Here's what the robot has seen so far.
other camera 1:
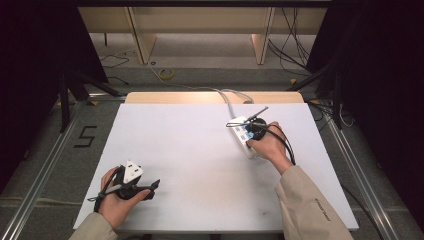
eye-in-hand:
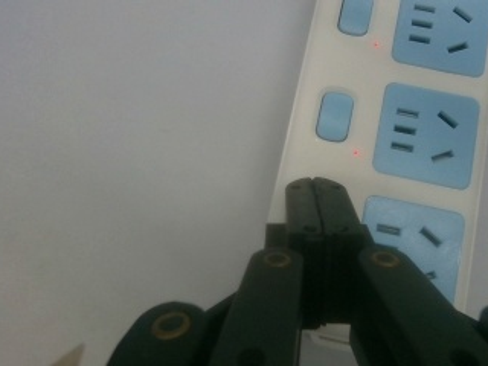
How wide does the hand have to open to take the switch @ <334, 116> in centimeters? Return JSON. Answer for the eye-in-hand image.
{"value_cm": 1.1}
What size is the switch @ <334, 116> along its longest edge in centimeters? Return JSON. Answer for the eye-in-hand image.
{"value_cm": 1.9}
